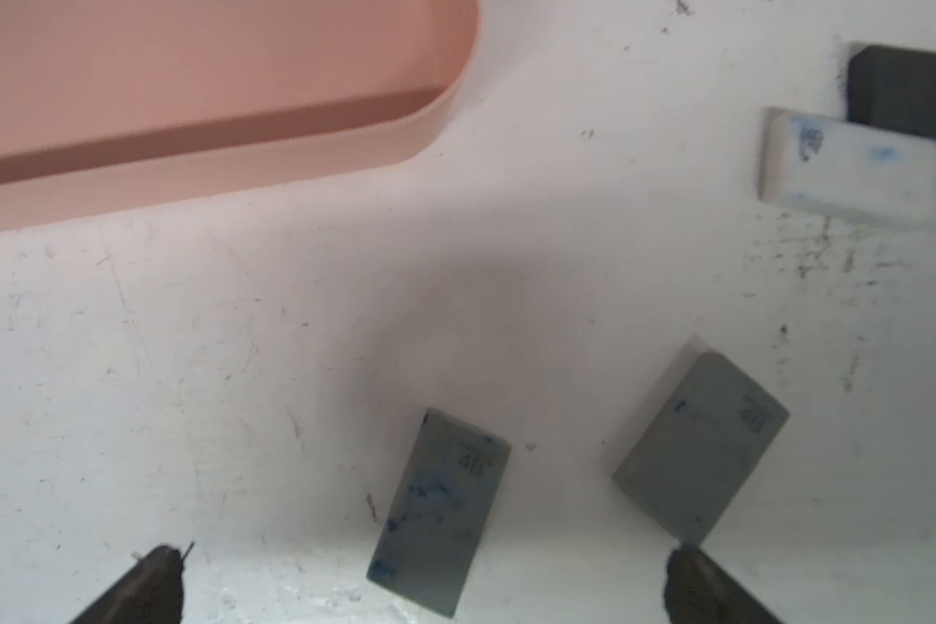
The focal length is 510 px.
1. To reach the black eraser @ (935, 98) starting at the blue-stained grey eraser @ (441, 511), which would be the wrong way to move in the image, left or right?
left
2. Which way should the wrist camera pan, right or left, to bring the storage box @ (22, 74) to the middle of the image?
left
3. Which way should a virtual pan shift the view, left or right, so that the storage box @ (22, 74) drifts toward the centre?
left
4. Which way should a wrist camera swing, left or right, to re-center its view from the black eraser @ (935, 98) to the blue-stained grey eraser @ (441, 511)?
left
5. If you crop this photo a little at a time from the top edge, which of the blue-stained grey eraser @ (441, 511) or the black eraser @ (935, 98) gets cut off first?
the black eraser
